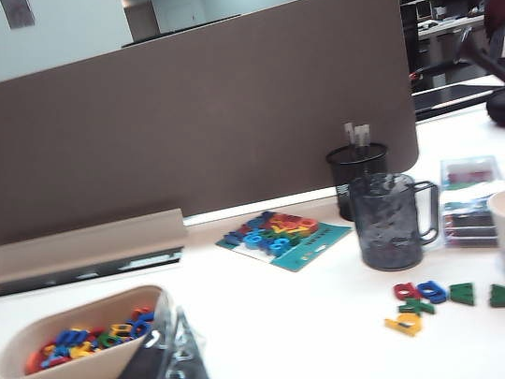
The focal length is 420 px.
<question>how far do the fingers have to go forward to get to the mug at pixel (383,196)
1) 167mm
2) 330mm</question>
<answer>2</answer>
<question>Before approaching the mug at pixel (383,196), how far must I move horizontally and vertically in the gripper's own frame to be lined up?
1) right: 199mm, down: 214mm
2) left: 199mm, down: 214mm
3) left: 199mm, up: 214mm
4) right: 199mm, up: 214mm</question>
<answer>1</answer>
